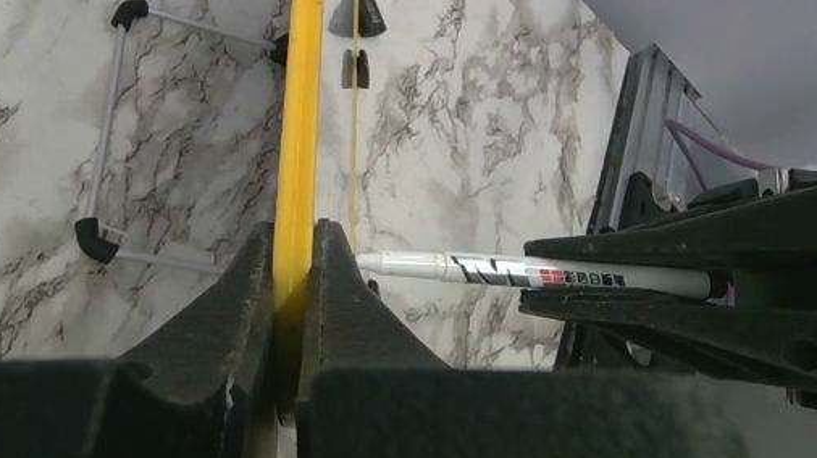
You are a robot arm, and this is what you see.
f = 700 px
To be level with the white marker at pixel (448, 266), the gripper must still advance 3.2 centimetres.
